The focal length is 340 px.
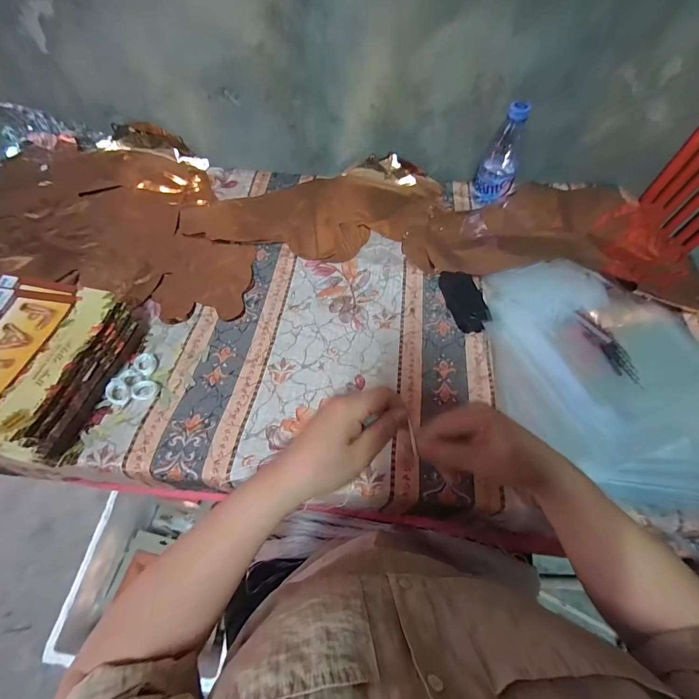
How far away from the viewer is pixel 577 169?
611 mm

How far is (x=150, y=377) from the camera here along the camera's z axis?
1.485 ft

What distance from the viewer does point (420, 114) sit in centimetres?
56.4

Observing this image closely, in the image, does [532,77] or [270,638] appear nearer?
[270,638]

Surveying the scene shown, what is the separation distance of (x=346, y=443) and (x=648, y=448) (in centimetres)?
36.7

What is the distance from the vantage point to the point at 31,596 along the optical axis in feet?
3.010

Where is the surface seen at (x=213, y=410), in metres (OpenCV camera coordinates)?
(-0.175, 0.079, 0.434)

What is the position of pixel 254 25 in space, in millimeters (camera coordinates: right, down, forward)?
(-143, -488, 506)

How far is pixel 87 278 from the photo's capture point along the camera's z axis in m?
0.525

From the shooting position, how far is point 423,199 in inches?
25.72

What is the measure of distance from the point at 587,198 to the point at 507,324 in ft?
1.085

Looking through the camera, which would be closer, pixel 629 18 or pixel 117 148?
pixel 629 18

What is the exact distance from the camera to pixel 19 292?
0.449 metres

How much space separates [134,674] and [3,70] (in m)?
0.901

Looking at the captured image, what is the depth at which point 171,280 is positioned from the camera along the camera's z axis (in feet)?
1.791

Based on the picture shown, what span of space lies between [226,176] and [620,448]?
0.786m

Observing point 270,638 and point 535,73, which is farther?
point 535,73

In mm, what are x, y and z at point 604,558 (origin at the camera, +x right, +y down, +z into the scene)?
(216, 176, 284)

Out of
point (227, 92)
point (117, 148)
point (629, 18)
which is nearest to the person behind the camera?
point (629, 18)

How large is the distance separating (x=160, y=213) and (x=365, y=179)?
392 mm

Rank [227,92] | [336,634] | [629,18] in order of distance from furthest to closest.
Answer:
[227,92]
[629,18]
[336,634]

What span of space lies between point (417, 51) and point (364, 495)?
61.4cm

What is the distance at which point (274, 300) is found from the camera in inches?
21.11
